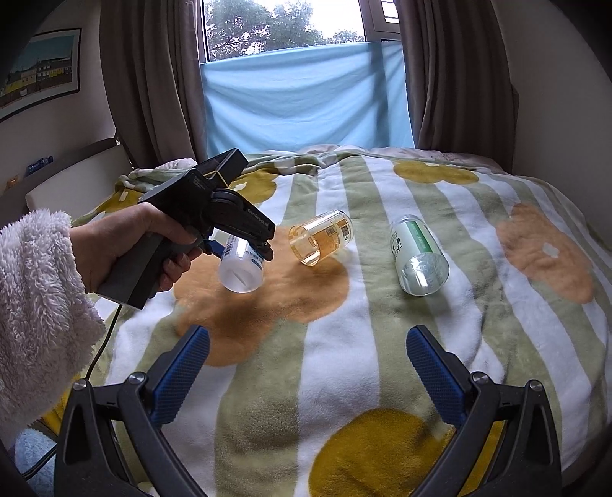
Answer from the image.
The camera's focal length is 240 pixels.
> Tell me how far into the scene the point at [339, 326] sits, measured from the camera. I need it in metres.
I'd estimate 0.25 m.
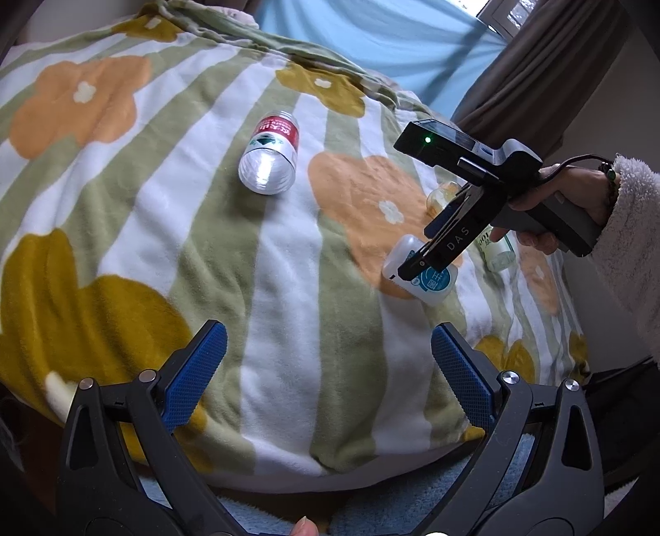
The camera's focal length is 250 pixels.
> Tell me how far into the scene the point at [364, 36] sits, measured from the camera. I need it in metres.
I'd estimate 0.83 m.
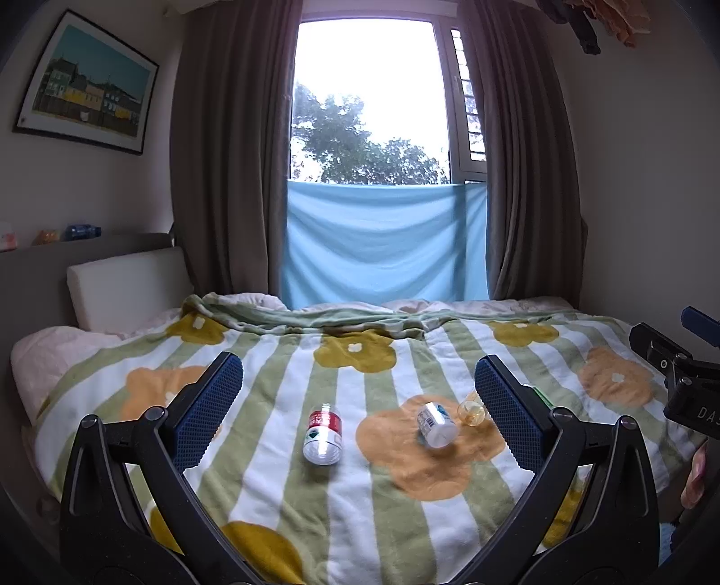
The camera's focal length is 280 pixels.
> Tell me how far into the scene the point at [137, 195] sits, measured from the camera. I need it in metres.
I'd estimate 0.93 m.
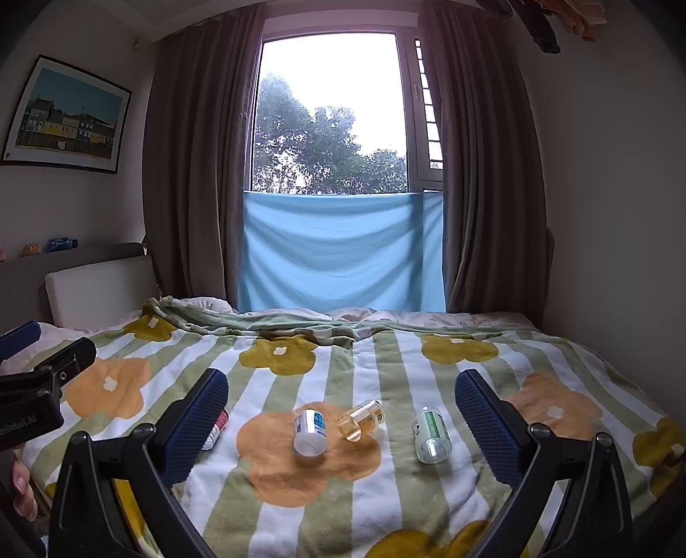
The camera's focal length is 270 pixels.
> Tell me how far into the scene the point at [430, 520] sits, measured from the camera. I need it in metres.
I'd estimate 0.25 m.
